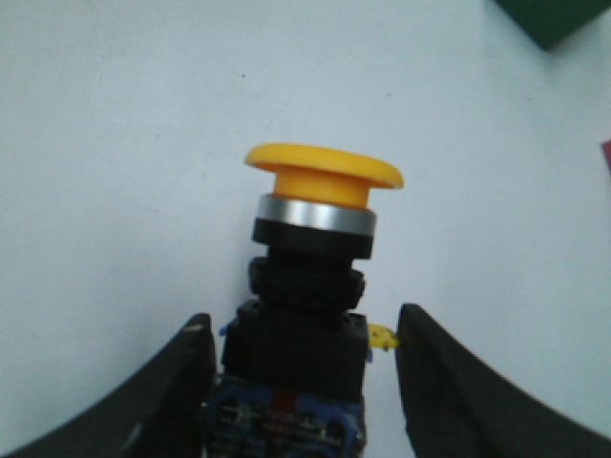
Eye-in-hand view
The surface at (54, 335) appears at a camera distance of 19.5cm.
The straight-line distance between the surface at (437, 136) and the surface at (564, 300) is 10.5cm.
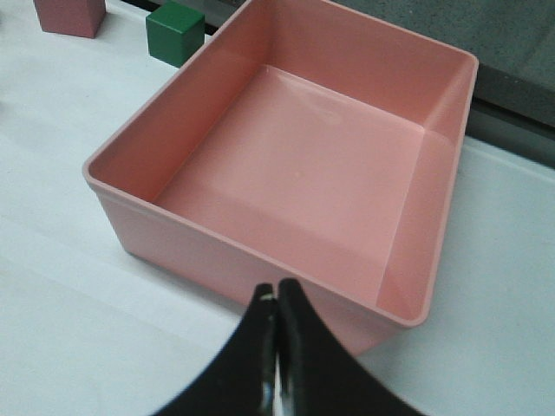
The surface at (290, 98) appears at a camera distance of 50.8cm.
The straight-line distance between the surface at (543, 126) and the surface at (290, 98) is 29.5cm.
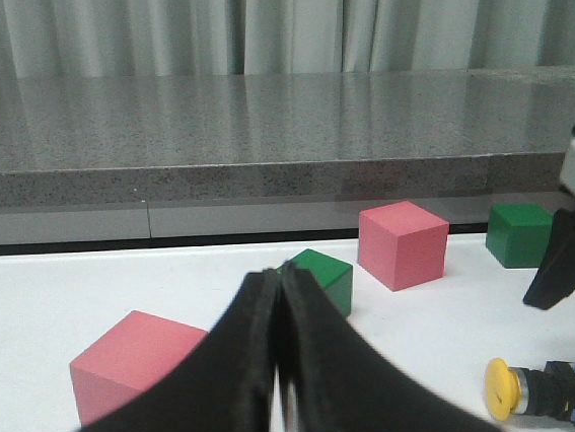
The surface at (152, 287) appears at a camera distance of 48.6cm.
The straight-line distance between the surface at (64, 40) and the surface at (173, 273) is 81.9cm.
